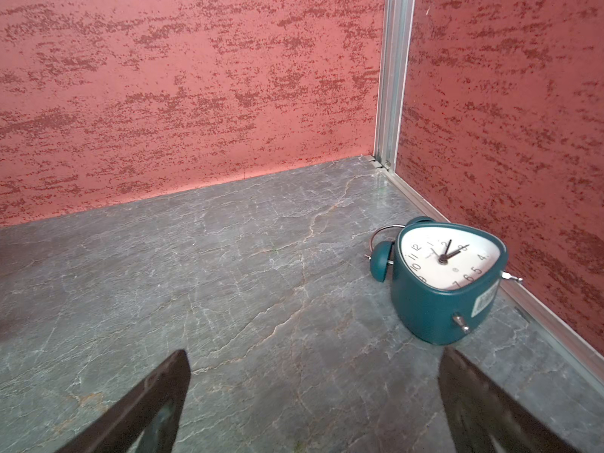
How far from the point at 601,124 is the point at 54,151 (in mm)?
632

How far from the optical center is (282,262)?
0.937 ft

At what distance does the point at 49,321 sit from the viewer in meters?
0.258

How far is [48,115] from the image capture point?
35.6cm

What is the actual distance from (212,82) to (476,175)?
386 mm

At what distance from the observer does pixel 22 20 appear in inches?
11.78

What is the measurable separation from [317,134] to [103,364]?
0.408 metres

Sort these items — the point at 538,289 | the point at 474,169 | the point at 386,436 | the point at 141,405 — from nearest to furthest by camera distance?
the point at 141,405, the point at 386,436, the point at 538,289, the point at 474,169

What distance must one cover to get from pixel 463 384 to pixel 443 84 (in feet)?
1.208

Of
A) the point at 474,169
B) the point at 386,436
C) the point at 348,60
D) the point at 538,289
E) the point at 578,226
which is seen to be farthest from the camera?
the point at 348,60

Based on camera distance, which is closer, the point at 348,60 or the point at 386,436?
the point at 386,436

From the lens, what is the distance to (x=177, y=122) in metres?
0.396

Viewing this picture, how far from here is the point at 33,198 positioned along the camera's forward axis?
1.357 ft

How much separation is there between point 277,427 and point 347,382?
55 mm

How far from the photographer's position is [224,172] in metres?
0.460

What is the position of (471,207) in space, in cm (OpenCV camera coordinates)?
(22.7, -2.4, 33.3)

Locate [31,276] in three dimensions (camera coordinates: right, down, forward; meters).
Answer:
(-0.318, 0.055, 0.310)

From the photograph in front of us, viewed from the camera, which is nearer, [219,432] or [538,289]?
[219,432]

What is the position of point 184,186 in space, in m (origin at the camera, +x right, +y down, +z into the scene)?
(-0.209, -0.067, 0.457)

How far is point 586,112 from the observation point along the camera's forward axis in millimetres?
199

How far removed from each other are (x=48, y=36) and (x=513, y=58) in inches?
20.79

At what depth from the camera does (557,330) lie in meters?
0.244

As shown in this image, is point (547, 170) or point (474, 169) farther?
point (474, 169)
